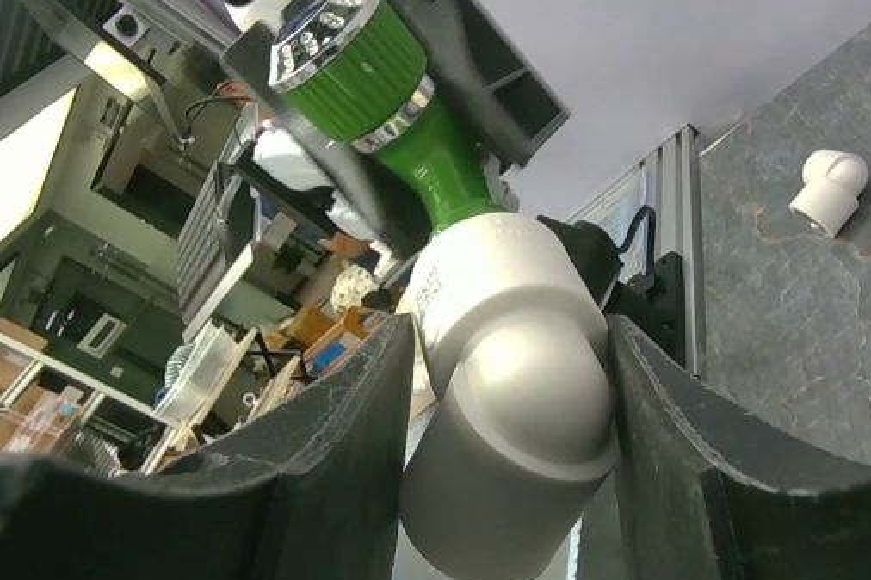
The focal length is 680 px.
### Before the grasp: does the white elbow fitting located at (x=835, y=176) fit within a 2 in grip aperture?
yes

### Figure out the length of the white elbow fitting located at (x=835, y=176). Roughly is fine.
close to 2 in

